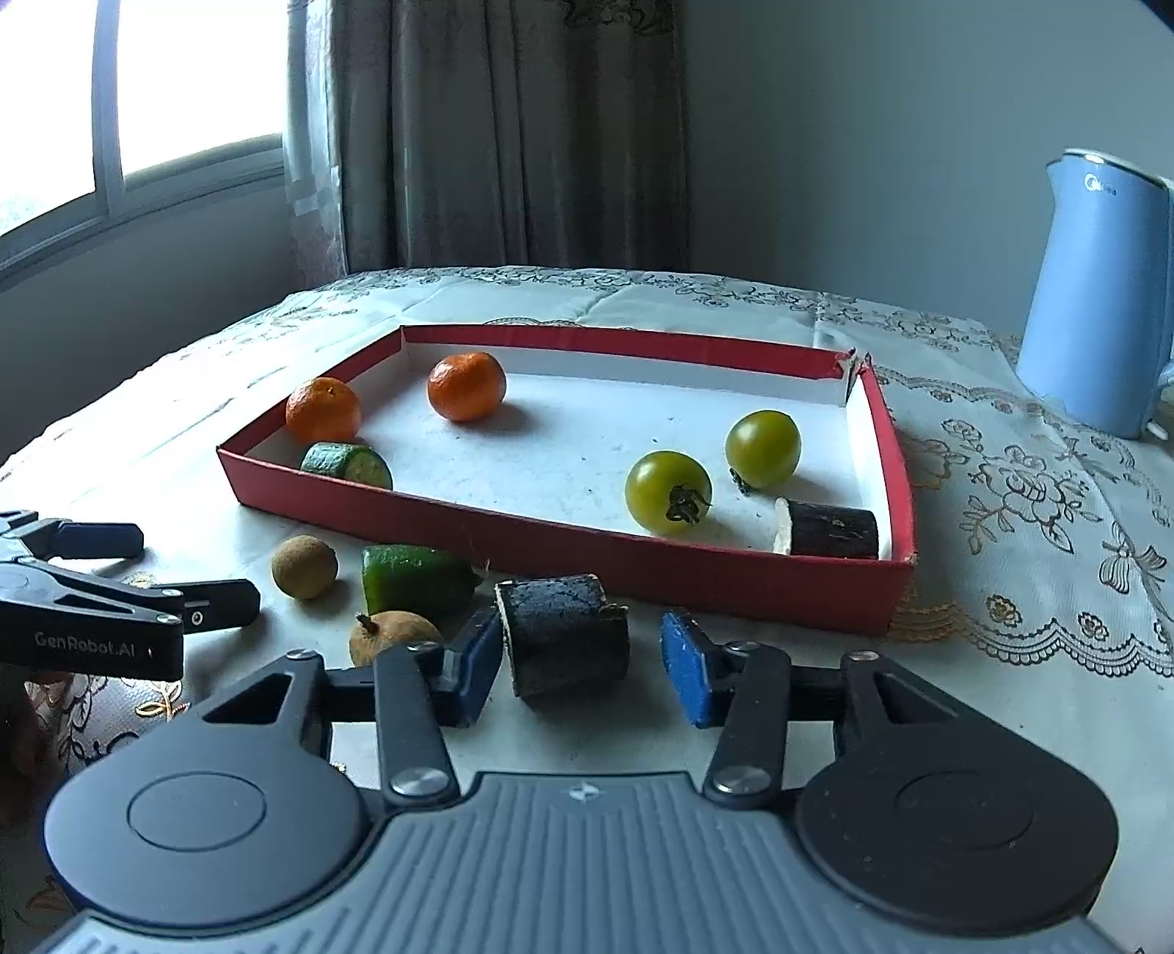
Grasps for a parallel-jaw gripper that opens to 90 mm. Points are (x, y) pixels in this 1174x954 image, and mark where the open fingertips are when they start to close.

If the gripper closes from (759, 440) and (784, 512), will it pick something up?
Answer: Yes

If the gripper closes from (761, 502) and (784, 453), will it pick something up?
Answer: Yes

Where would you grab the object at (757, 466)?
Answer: [[699, 462], [818, 477]]

